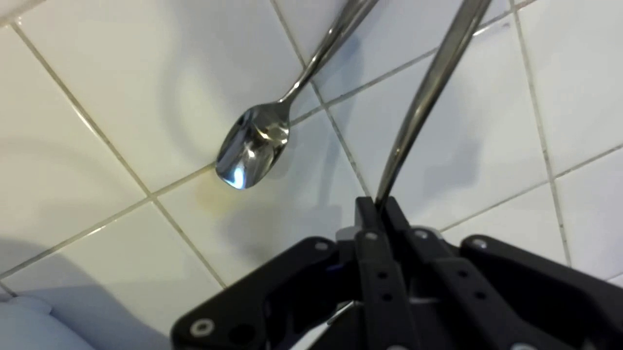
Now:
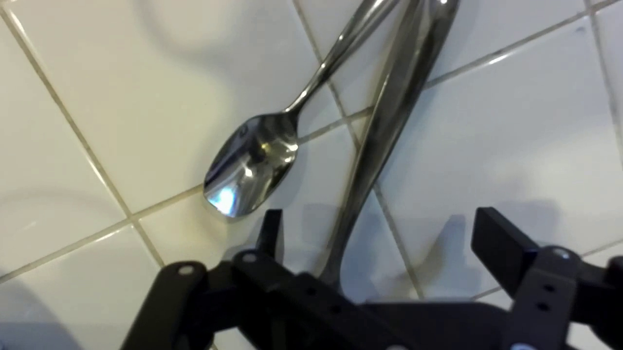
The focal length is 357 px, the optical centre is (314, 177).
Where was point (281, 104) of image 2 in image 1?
[275, 95]
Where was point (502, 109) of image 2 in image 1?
[447, 90]
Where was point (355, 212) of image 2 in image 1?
[336, 178]
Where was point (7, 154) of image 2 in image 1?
[36, 151]
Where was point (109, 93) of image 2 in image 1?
[123, 94]
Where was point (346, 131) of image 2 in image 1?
[325, 114]
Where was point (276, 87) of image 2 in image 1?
[267, 82]
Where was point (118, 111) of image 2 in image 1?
[132, 108]
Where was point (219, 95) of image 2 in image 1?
[219, 91]
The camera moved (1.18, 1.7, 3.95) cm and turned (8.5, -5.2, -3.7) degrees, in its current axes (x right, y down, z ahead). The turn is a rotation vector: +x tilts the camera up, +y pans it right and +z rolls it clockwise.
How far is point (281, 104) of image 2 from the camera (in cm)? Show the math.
Match in image 1: (275, 95)
Lens distortion: small
Corrected for the turn = (275, 95) rotated by (-8.5, 5.2, 3.7) degrees = (312, 148)
Disparity in y = 148 - 104 = 44 px
Pixels from centre = 148 - 177 = -29 px
Depth = (focal length * move down - pixels from centre * move ahead) / disparity = (357 * 1.7 - (-29) * 3.95) / 44 = (606.9 - (-114.55)) / 44 = 721.45 / 44 = 16.4 cm
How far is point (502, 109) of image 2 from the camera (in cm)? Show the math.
Match in image 1: (447, 90)
Lens distortion: small
Corrected for the turn = (447, 90) rotated by (-8.5, 5.2, 3.7) degrees = (485, 152)
Disparity in y = 152 - 109 = 43 px
Pixels from centre = 152 - 177 = -25 px
Depth = (focal length * move down - pixels from centre * move ahead) / disparity = (357 * 1.7 - (-25) * 3.95) / 43 = (606.9 - (-98.75)) / 43 = 705.65 / 43 = 16.4 cm
